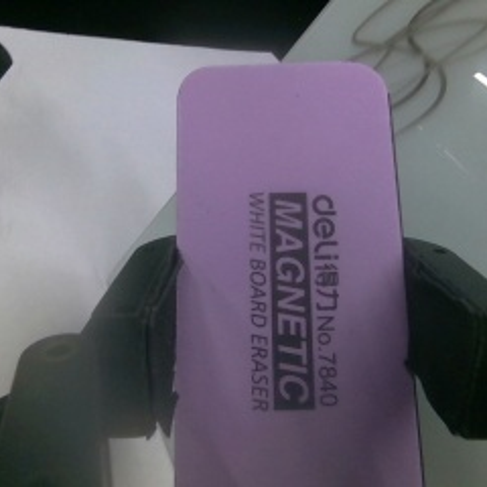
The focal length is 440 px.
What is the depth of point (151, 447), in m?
0.213
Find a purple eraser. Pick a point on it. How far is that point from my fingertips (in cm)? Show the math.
Where the fingertips would meet: pixel (283, 277), depth: about 11.2 cm
Purple eraser: pixel (295, 414), depth: about 7.9 cm
Forward = object depth - fingertip depth = 7.9 - 11.2 = -3.3 cm
Right of the fingertips: about -0.1 cm
Down from the fingertips: about 2.2 cm
Straight-line distance = sqrt(forward^2 + right^2 + down^2) = sqrt((-3.3)^2 + (-0.1)^2 + 2.2^2) = 4.0 cm
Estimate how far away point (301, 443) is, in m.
0.078
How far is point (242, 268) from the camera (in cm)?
8.3
